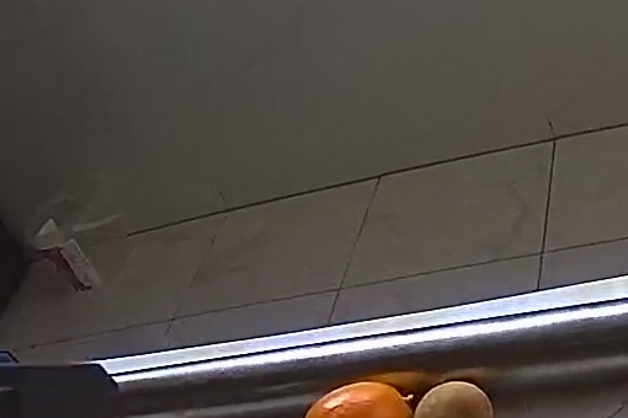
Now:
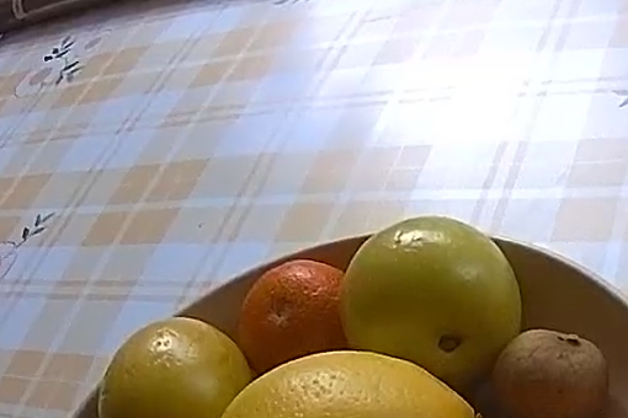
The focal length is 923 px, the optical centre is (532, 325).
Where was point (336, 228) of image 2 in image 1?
out of view
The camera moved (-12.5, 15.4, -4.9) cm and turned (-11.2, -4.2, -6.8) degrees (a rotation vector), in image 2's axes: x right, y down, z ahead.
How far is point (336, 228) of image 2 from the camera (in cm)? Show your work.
In image 1: out of view, so can't triangulate
Depth ≈ 32.1 cm
